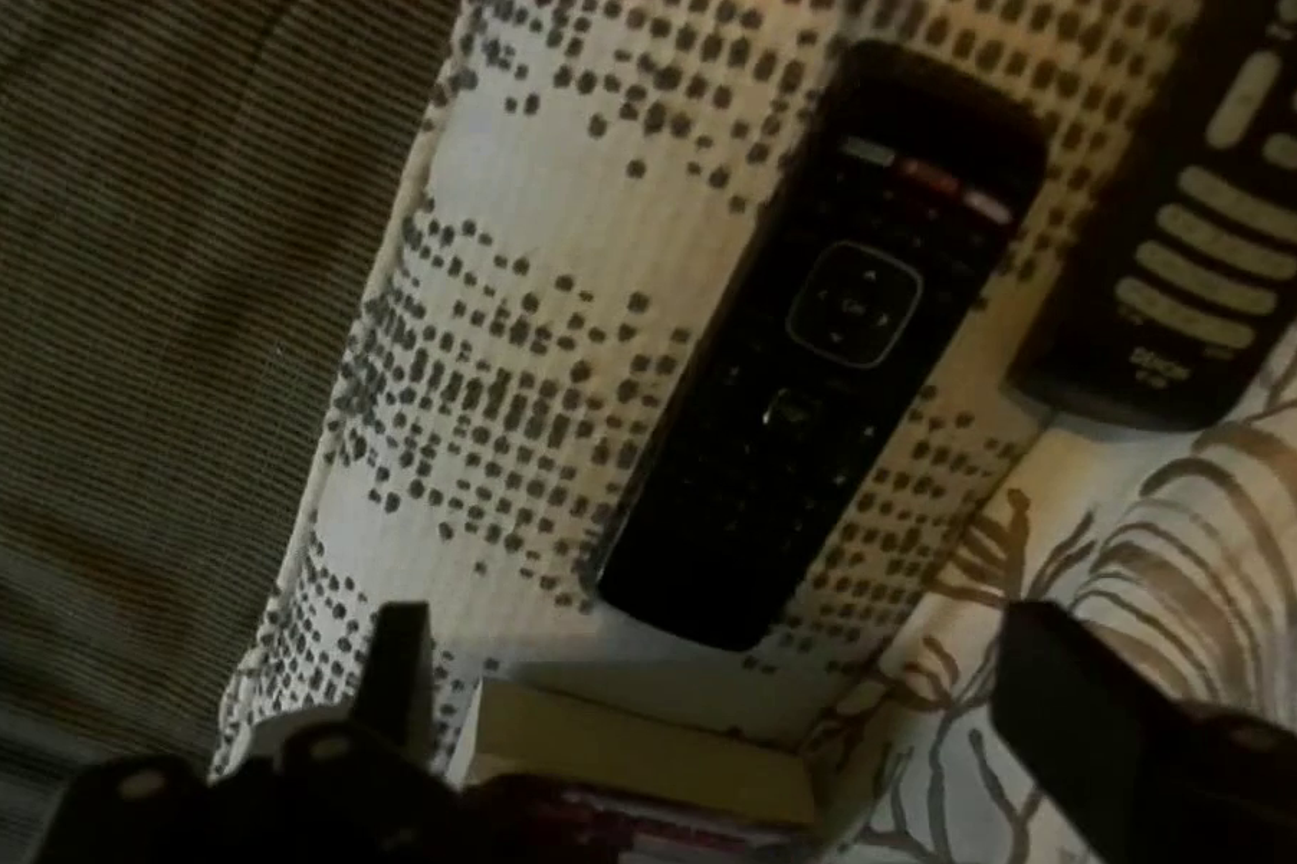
Suppose the camera faces due south. Is the longer remote seen at (x=1271, y=140) on the west or east side of the shorter remote seen at (x=908, y=193)? Return JSON.
=> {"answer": "west"}
If I put my fingers on the right side of the shorter remote seen at (x=908, y=193), from the camera's view, are they between the shorter remote seen at (x=908, y=193) and the longer remote seen at (x=1271, y=140)? Return JSON.
=> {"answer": "yes"}
